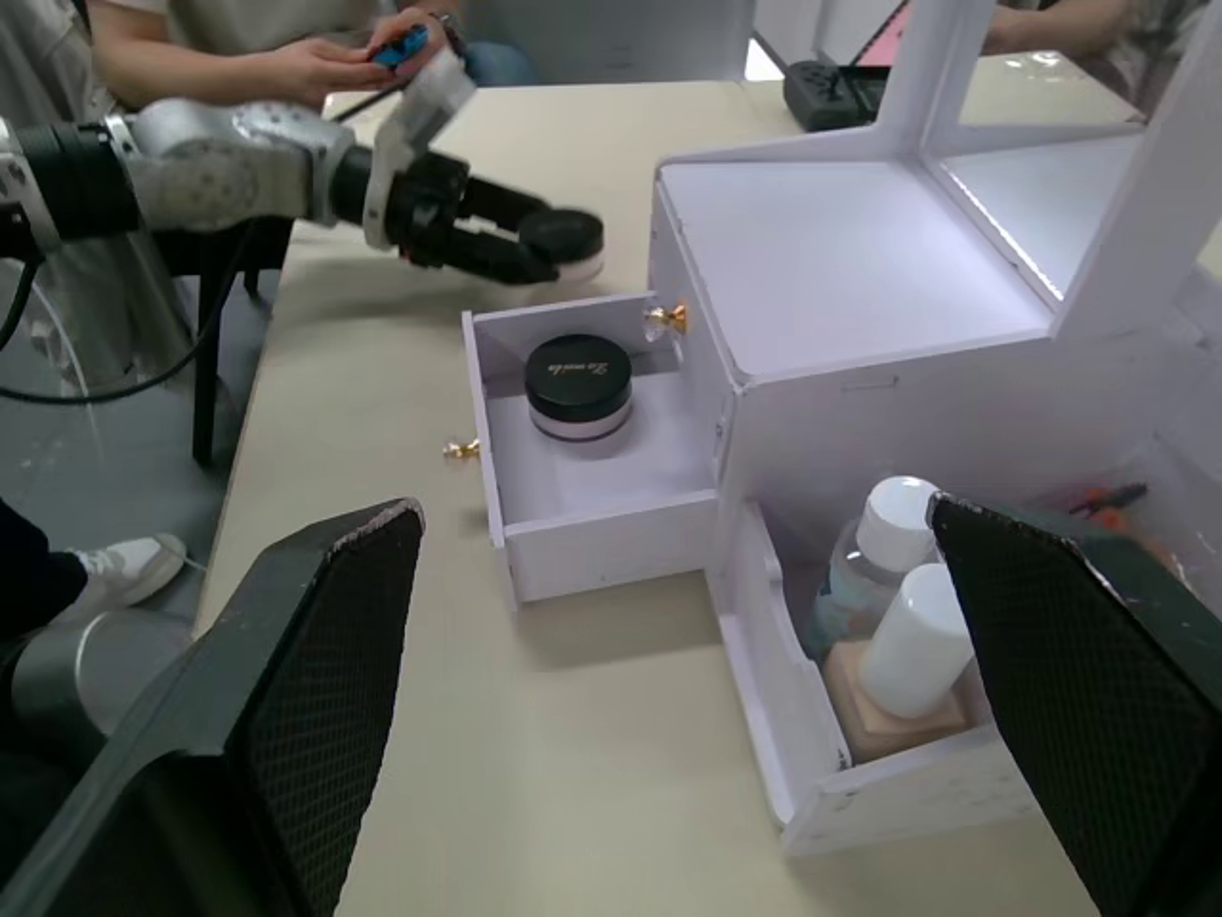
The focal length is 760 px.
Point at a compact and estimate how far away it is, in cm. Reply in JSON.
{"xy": [579, 373], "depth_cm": 36.4}
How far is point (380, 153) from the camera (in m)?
0.406
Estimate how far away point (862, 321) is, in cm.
26.9
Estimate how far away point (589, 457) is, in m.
0.366
